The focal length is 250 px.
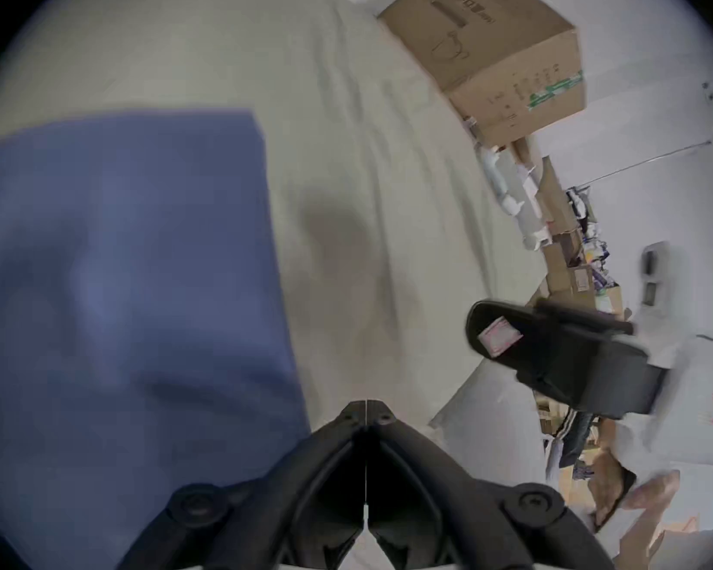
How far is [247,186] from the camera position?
0.120 m

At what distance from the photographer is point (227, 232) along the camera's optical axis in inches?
4.23

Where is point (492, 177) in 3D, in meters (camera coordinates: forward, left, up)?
(0.502, -0.326, 0.267)

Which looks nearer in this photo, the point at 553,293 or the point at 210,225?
the point at 210,225

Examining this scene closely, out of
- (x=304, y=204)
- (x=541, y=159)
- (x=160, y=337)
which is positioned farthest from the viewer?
(x=541, y=159)

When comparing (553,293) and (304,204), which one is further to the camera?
(553,293)

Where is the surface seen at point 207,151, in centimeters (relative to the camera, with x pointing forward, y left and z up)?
(10.9, 8.3, 7.6)

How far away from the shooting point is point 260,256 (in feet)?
0.381

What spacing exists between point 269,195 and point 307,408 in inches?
4.59

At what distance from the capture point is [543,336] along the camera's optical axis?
0.323 feet

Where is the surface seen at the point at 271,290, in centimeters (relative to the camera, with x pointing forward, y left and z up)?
(11.5, 4.1, -0.2)

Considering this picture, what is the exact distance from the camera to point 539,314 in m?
0.106

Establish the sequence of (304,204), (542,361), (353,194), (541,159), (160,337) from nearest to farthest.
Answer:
(160,337) → (542,361) → (304,204) → (353,194) → (541,159)

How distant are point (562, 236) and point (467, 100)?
4.120ft

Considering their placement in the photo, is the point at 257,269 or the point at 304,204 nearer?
the point at 257,269

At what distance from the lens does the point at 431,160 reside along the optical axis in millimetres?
284

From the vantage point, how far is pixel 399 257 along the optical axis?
186 mm

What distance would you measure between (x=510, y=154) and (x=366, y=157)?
700 millimetres

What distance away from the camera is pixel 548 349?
9.5cm

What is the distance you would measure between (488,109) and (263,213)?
88.1cm

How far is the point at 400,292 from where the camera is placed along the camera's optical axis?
0.178 m

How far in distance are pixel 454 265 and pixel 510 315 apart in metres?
0.130

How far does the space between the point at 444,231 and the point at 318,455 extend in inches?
9.39
